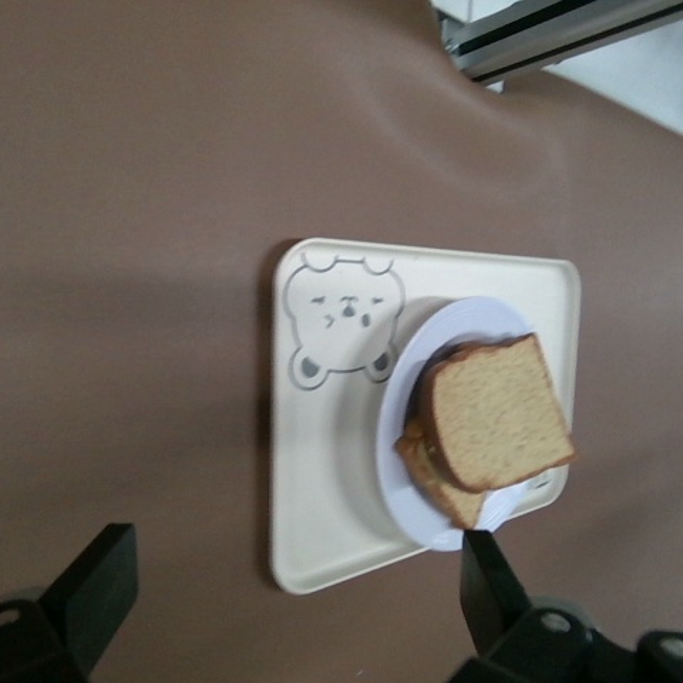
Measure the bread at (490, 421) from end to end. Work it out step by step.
Real size ≈ 10.9 cm
Opposite edges: (467, 349), (511, 483)
Size in pixels = sqrt((511 - 467)^2 + (483 - 349)^2) = 141 px
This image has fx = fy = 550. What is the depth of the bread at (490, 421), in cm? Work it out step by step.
Distance from the camera = focal length * real size / size in pixels = 550 * 10.9 / 141 = 42.5 cm
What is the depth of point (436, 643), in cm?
53.1
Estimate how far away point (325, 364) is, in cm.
42.0
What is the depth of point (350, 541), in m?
0.451
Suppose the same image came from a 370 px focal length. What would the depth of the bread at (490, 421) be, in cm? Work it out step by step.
Distance from the camera = focal length * real size / size in pixels = 370 * 10.9 / 141 = 28.6 cm
